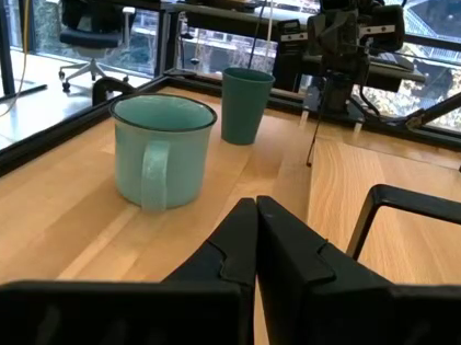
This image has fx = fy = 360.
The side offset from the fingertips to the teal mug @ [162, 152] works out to 0.067m to the left.
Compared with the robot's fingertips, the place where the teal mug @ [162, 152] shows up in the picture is higher.
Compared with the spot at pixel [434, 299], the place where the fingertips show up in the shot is higher.
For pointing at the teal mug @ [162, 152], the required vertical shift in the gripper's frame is down.
